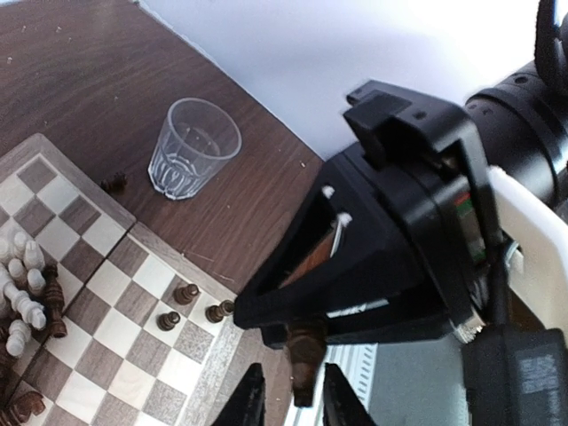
Input: L/R offset to the board located at <122, 372> from the tips? Tell me briefly.
Output: Roughly 13.1 cm left for the board located at <122, 372>.
Input: What's the forward offset of the white pawn located at <36, 283> from the fingertips along the tool axis? Tell me briefly.
Output: About 5.6 cm, forward only.
Input: Left or right: which way must the jaws travel to line up with the white pawn located at <36, 283>? Tell me briefly.
Output: Confirmed: left.
Input: Would a 3 cm advance of the TCP along its approach vector fall short of the board located at <122, 372>? Answer yes or no.
Output: yes
